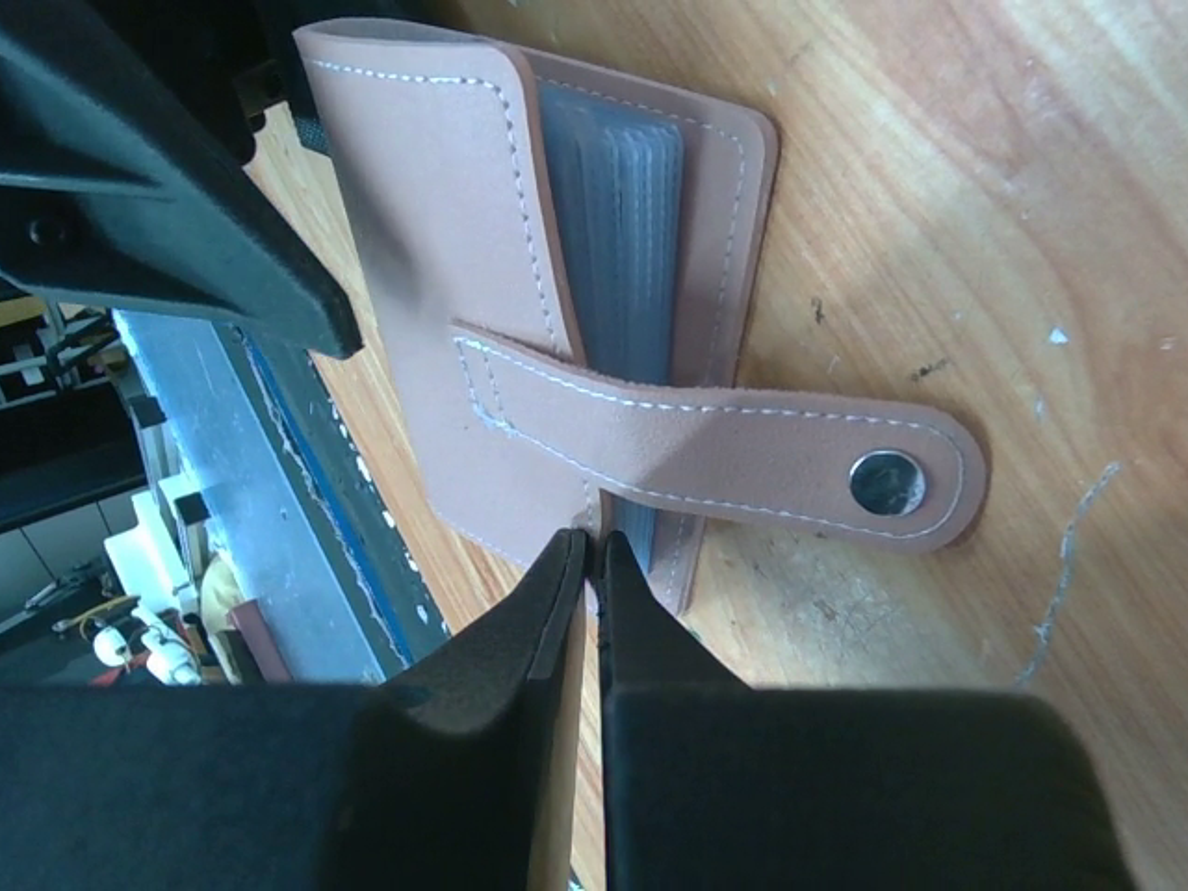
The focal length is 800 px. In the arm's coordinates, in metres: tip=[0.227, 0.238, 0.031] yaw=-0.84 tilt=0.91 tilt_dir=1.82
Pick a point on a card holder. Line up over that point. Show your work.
Card holder: at (559, 435)
Going straight down, the gripper lands at: (669, 508)
Gap right in the image ≈ 0.002 m
Gap up in the image ≈ 0.026 m
Image right, in the arm's axes = (cos(yaw), sin(yaw)) = (cos(-0.84), sin(-0.84)) = (0.667, -0.745)
Image up, in the arm's axes = (-sin(yaw), cos(yaw)) = (0.745, 0.667)
Move = gap right · image right + gap up · image up = 0.002 · (0.667, -0.745) + 0.026 · (0.745, 0.667) = (0.021, 0.016) m
New position = tip + move = (0.227, 0.238) + (0.021, 0.016) = (0.248, 0.254) m
Distance to move = √(0.021² + 0.016²) = 0.026 m
Lined up already (within 0.02 m)? 0.026 ≥ 0.02, so no
